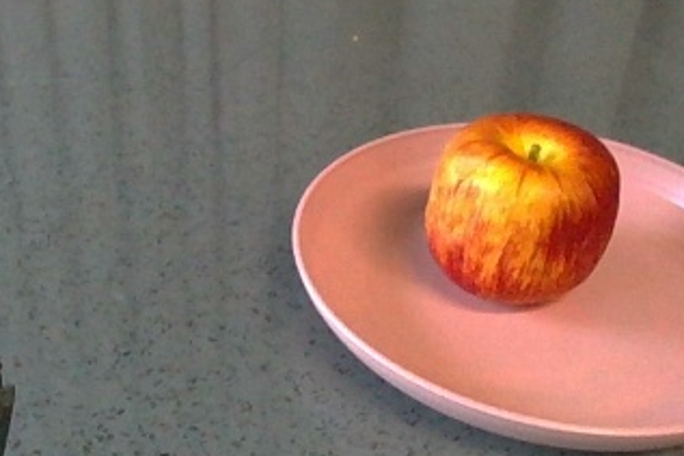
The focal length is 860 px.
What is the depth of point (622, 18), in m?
0.63
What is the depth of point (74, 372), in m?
0.31
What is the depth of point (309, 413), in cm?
29.1
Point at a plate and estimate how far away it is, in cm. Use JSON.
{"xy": [611, 364], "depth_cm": 31.0}
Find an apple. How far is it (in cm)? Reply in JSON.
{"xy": [521, 210], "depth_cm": 30.0}
